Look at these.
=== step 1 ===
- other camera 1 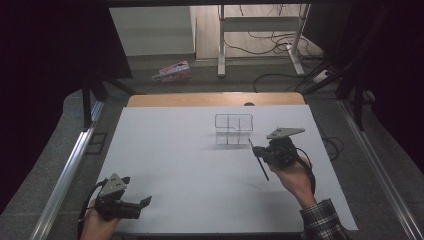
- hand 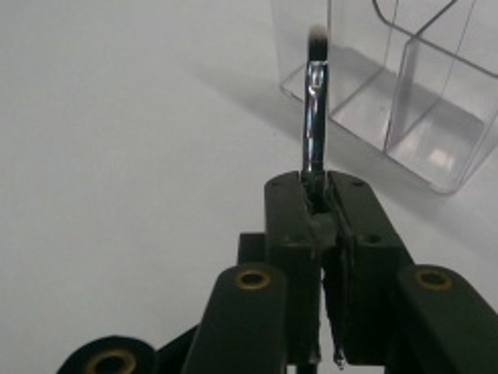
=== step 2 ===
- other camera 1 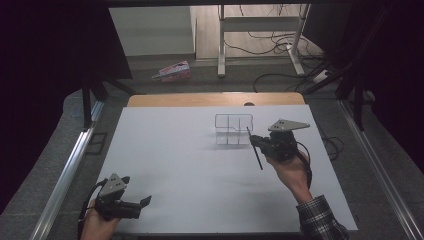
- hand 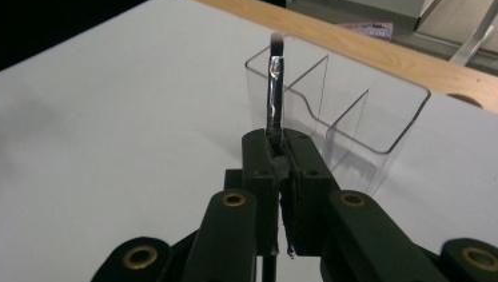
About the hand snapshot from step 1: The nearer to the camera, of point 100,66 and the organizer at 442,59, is the organizer at 442,59.
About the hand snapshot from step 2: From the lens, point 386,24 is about 143 centimeters away.
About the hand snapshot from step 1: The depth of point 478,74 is 16 centimeters.
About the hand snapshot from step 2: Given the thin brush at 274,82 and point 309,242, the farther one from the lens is the thin brush at 274,82.
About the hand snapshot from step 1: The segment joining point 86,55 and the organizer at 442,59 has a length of 25 centimeters.
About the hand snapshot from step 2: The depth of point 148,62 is 43 centimeters.
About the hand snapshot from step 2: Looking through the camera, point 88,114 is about 36 centimeters away.
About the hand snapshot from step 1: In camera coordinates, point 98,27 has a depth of 34 centimeters.
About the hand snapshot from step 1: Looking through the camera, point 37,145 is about 29 centimeters away.
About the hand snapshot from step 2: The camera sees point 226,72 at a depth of 40 centimeters.
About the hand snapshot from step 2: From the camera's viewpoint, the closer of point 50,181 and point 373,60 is point 50,181.
